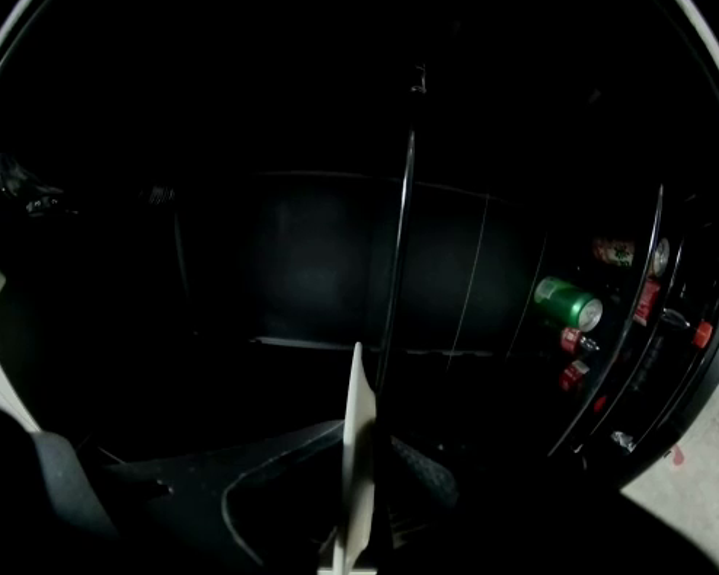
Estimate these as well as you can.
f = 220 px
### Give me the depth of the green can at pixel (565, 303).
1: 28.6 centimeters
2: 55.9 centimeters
1

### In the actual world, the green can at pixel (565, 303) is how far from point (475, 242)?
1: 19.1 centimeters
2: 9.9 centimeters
1

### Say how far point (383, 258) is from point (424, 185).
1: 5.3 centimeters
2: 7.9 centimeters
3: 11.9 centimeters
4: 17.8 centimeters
3

